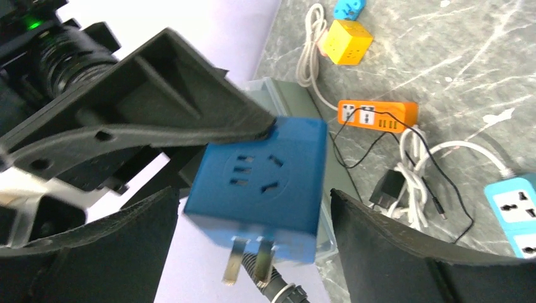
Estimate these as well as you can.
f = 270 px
| breadth of the orange power strip | 4.9 centimeters. |
| distance the orange power strip at <365, 119> to the small black plug at <387, 189> | 13.8 centimeters. |
